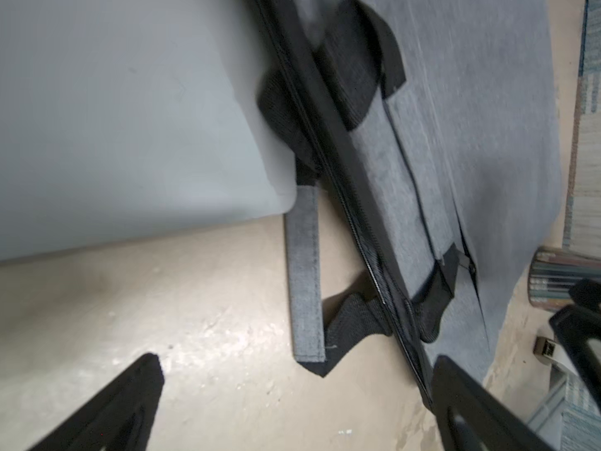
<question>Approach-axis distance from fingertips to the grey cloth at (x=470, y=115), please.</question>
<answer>roughly 0.142 meters</answer>
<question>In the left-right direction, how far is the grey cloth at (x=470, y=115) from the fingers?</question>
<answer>0.118 meters to the right</answer>
